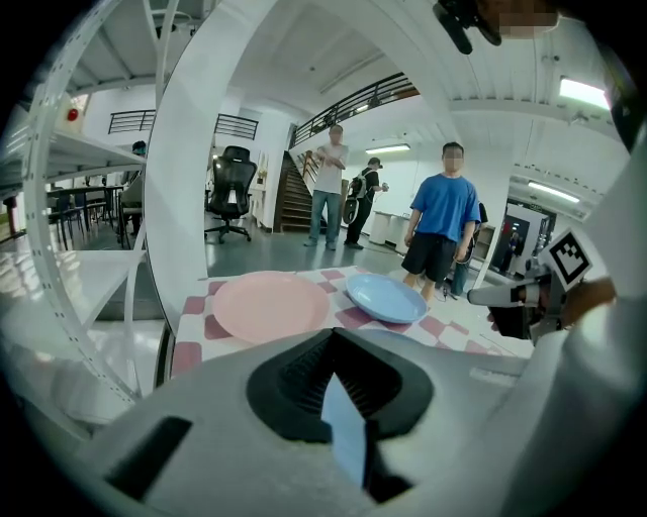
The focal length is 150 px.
Q1. Of pixel <434, 132> and the pink plate, is the latter farther from the camera?
A1. No.

Q2. Find the blue shirt and give the pixel.
A2. <443, 218>

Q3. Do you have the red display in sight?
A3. No.

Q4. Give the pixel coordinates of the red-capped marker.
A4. I can't answer that: there isn't a red-capped marker in the photo.

Q5. Can the camera see the office chair right now?
A5. Yes.

